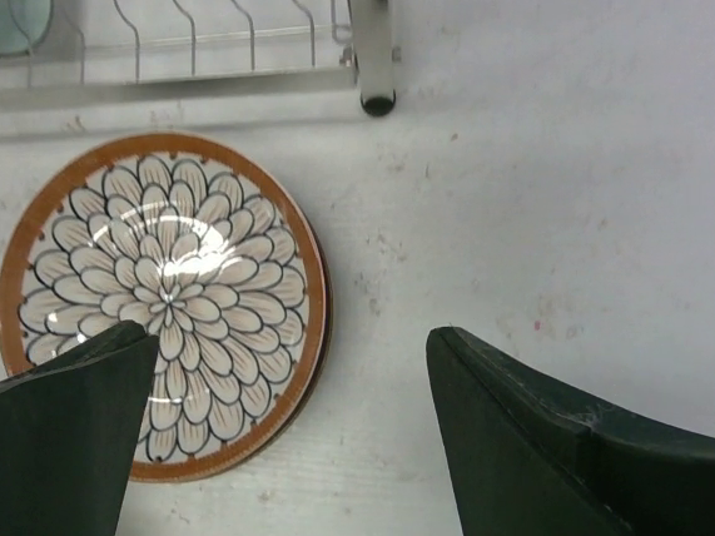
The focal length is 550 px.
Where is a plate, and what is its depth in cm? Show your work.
Position in the image: (164, 241)
Edge pixels: (41, 191), (298, 409)
Span in pixels = √((298 - 41)² + (409 - 191)²) = 337 px
Real span ≈ 20.7 cm
Depth = focal length × real span / span in pixels = 550 × 20.7 / 337 = 33.8 cm
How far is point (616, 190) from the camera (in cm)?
33.5
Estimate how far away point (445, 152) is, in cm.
35.5
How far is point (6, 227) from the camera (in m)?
0.403
